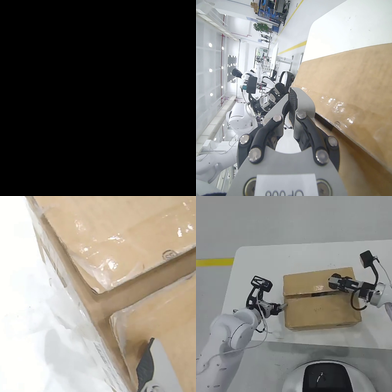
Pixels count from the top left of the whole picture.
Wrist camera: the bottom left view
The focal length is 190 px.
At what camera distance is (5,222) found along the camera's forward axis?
0.313 meters

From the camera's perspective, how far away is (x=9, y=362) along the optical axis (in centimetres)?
27.3

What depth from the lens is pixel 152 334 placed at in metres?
0.137

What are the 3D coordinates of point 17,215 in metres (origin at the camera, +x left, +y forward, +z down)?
(0.137, 0.320, -0.137)

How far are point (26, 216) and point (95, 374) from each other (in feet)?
0.976

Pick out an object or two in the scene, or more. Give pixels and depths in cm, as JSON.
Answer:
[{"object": "glossy tape", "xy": [107, 240], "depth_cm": 14.6}]

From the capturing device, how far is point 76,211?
0.151 metres

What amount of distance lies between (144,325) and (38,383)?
0.230 m

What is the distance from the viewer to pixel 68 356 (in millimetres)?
297

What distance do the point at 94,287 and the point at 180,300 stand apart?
0.061 m

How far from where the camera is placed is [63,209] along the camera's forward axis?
150 mm

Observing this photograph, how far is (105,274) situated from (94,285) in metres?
0.010

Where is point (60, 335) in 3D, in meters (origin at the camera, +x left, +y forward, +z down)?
(0.060, 0.300, 0.068)

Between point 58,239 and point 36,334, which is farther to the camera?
point 36,334

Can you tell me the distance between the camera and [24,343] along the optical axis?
28.4 cm

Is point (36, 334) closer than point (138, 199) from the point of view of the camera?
No

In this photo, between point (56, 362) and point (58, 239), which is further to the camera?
point (56, 362)

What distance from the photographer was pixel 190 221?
16.2 cm
